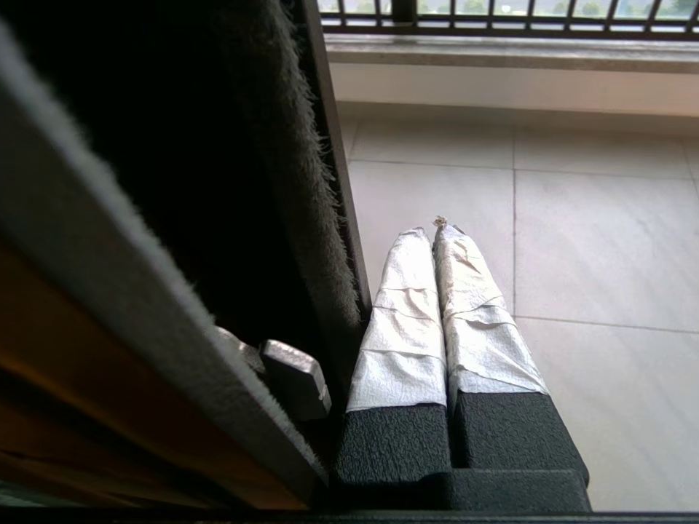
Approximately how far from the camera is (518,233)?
1412 millimetres

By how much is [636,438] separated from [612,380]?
0.476ft

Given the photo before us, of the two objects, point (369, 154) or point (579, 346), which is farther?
point (369, 154)

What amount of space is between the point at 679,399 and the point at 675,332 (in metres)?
0.186

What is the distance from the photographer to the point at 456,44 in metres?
1.517

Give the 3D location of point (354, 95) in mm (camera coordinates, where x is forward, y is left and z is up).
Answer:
(1716, -20, 599)

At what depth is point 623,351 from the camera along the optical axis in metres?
1.159

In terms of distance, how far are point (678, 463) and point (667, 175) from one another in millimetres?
932

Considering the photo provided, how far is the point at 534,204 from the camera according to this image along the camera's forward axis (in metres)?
1.465

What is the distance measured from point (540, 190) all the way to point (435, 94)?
0.503 metres

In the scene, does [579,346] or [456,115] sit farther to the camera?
[456,115]

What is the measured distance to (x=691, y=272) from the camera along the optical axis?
1.257m

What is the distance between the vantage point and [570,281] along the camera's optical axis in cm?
129.6

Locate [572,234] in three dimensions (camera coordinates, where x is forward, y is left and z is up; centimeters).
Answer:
(138.4, -67.9, 8.3)

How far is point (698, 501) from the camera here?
0.909m

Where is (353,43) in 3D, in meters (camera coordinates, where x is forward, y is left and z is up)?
(1.571, -0.015, 0.723)

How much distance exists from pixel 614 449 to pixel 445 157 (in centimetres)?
103.2

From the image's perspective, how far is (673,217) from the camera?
1.368 meters

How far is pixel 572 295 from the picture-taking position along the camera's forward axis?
1.271 m

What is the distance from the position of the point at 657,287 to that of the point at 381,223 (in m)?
0.822

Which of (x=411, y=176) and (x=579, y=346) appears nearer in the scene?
(x=579, y=346)
